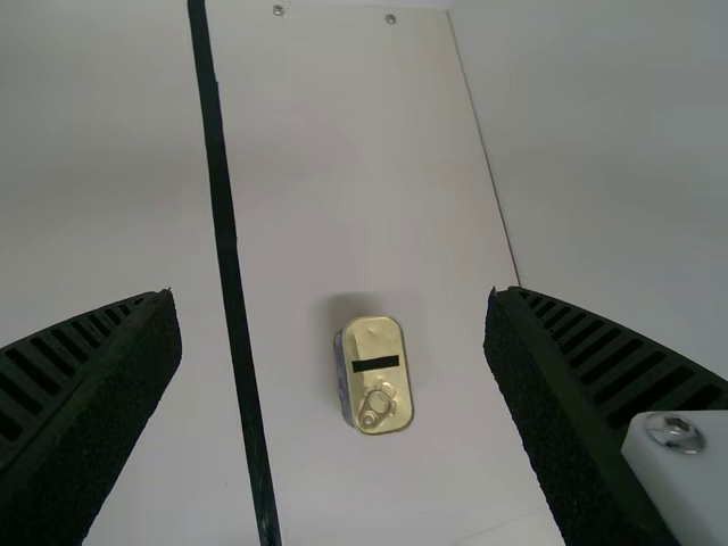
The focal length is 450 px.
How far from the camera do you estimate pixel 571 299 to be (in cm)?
45.2

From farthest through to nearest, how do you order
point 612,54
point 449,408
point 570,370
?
point 449,408 → point 612,54 → point 570,370

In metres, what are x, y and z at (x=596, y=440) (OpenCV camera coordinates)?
(0.035, 0.025, 0.066)

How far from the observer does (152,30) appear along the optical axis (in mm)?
458

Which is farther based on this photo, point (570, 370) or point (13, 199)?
point (13, 199)

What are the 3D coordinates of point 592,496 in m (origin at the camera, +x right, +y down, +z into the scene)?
(0.033, 0.032, 0.064)

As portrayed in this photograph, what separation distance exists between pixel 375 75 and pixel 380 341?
32.0cm

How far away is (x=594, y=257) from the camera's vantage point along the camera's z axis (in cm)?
42.0

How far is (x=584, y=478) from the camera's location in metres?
0.07

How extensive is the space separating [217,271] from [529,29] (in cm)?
39.9

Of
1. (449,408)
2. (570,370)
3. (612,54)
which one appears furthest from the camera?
(449,408)

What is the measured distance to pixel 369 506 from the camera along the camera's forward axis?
0.40m

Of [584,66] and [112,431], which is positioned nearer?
[112,431]

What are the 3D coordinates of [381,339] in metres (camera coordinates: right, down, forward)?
(0.015, 0.060, 0.397)

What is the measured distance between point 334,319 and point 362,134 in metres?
0.21

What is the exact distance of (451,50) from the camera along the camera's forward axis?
1.871 ft

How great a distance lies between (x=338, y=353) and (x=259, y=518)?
0.15 meters

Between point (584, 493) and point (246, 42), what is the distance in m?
0.53

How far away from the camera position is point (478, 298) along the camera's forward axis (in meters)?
0.49

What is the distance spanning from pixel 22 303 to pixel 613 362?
0.43 metres

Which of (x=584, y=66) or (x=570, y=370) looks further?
(x=584, y=66)

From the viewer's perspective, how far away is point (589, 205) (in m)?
0.42

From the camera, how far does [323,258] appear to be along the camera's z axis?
44.9 centimetres
